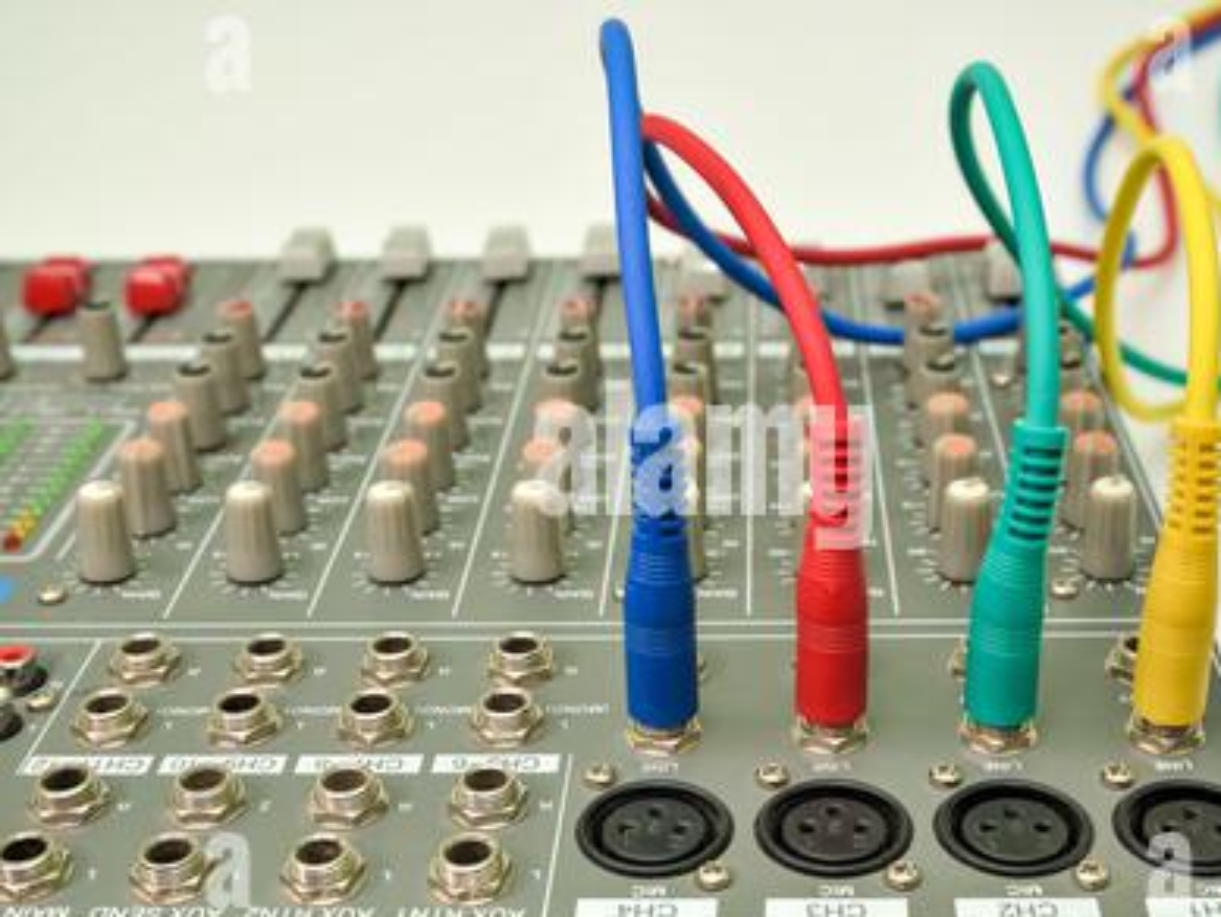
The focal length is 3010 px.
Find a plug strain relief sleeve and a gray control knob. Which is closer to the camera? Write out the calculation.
Plug strain relief sleeve: pixel (1184, 585), depth ≈ 49.1 cm
Gray control knob: pixel (1109, 529), depth ≈ 55.7 cm
Comparison: 49.1 < 55.7
Answer: plug strain relief sleeve
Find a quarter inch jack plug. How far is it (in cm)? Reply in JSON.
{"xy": [833, 595], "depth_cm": 49.4}
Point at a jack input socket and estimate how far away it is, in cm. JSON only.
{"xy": [321, 871], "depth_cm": 47.8}
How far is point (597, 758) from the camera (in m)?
0.509
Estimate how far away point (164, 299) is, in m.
0.709
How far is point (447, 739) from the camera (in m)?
0.515
